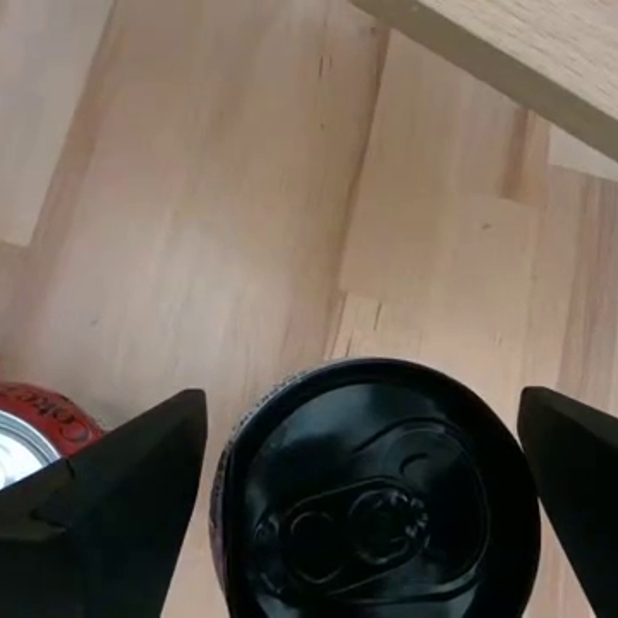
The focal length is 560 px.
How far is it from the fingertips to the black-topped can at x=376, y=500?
2.0 centimeters.
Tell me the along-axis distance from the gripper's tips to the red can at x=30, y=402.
1.9 centimeters.
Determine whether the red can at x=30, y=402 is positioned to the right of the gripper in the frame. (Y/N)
N.
